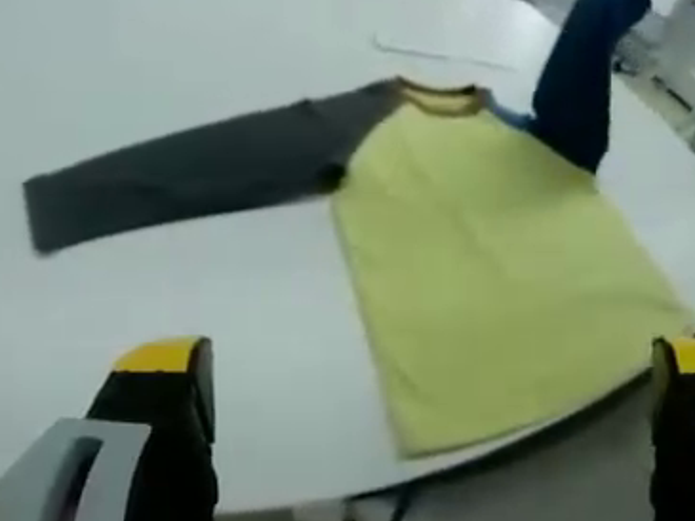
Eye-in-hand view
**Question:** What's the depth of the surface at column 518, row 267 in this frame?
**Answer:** 355mm.

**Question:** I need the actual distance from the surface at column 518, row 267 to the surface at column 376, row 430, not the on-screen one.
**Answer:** 207mm.

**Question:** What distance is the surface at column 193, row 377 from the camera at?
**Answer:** 96mm.

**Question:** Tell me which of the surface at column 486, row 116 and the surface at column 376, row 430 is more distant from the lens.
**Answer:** The surface at column 486, row 116.

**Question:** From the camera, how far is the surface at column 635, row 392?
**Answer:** 296mm.

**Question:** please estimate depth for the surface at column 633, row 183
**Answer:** 503mm.

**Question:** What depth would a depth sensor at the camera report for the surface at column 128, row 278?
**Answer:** 272mm.

